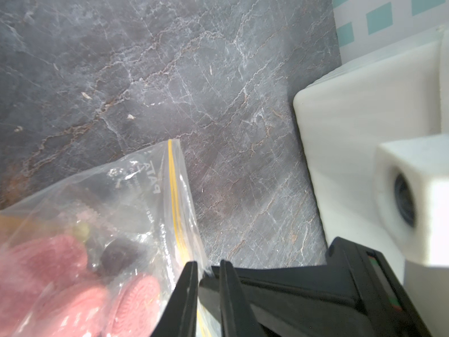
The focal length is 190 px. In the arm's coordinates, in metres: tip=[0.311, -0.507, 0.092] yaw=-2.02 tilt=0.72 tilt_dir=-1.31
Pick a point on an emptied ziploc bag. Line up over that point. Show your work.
Emptied ziploc bag: pixel (67, 266)
Going straight down, the gripper lands at: (161, 233)
Offset right in the picture ~ -0.059 m
Offset up in the picture ~ 0.000 m
Picture right, in the arm's axes = (cos(yaw), sin(yaw)) = (cos(-2.02), sin(-2.02)) = (-0.434, -0.901)
Picture up, in the arm's axes = (-sin(yaw), cos(yaw)) = (0.901, -0.434)
Move = offset right * picture right + offset up * picture up = -0.059 * (-0.434, -0.901) + 0.000 * (0.901, -0.434) = (0.026, 0.053) m
Target = tip + move = (0.311, -0.507) + (0.026, 0.053) = (0.337, -0.454) m
Length of the move = sqrt(0.026**2 + 0.053**2) = 0.059 m
Lined up to begin with (within 0.02 m)? 0.059 >= 0.02, so no
